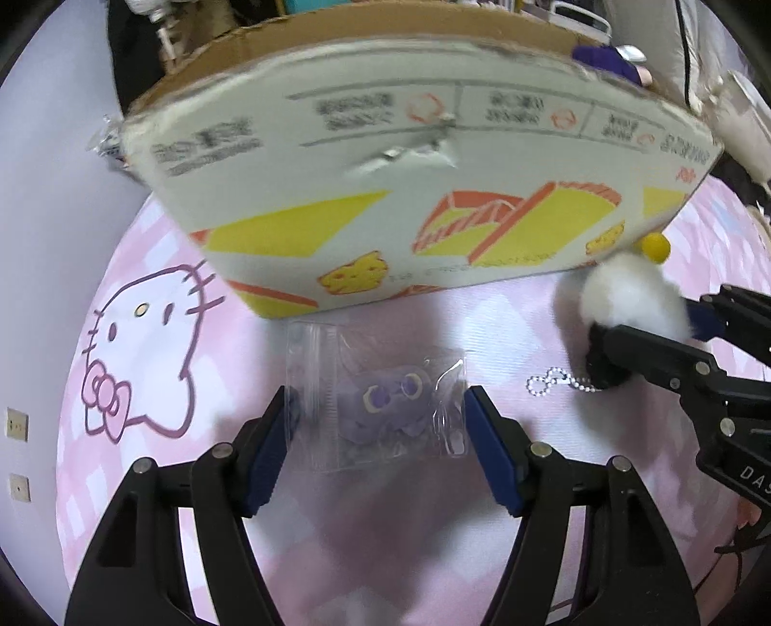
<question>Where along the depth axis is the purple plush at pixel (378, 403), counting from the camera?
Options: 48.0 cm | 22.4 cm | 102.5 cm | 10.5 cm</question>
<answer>10.5 cm</answer>
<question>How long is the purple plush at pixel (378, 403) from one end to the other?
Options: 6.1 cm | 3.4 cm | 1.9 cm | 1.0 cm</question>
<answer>3.4 cm</answer>
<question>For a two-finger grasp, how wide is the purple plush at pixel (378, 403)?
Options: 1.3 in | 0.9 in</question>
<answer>0.9 in</answer>
